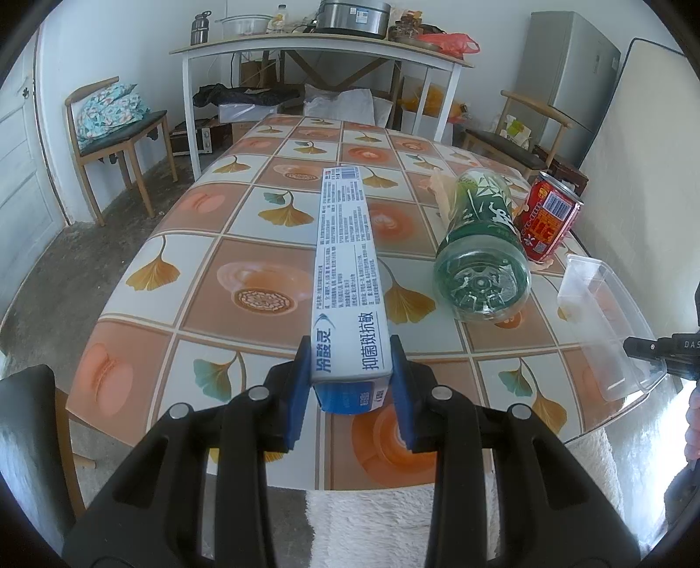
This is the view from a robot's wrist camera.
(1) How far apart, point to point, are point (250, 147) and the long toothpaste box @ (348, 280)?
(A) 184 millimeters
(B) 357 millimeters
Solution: (B)
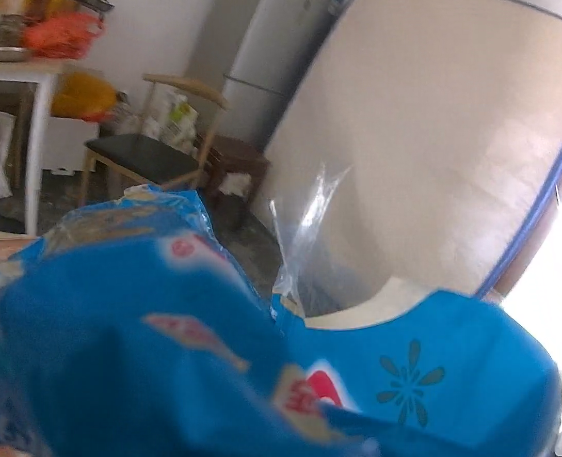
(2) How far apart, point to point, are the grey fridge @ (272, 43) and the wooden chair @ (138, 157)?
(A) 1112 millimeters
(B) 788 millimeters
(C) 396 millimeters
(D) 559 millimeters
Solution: (A)
